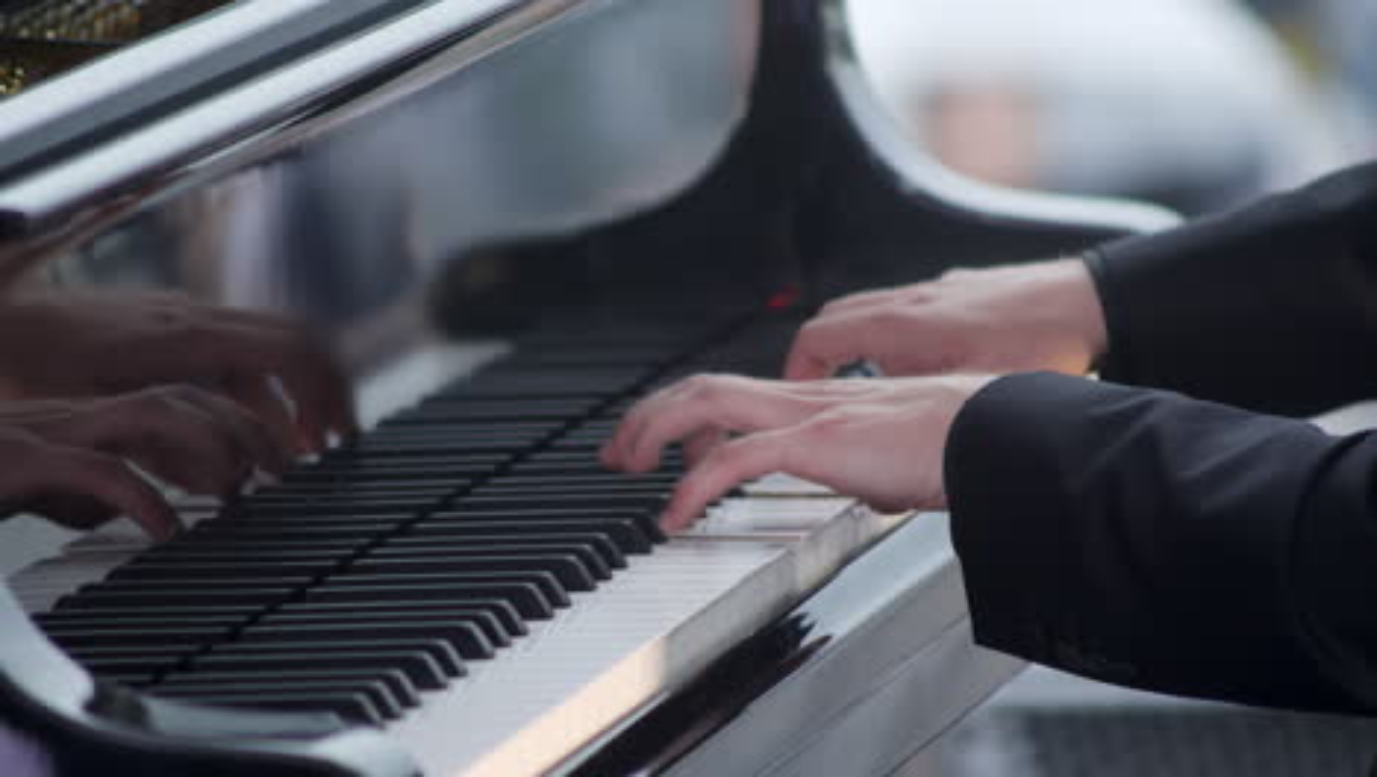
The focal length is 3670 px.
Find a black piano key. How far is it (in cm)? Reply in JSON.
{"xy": [304, 675], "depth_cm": 123.2}
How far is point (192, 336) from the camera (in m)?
1.32
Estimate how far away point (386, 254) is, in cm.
145.3
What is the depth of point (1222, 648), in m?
1.30
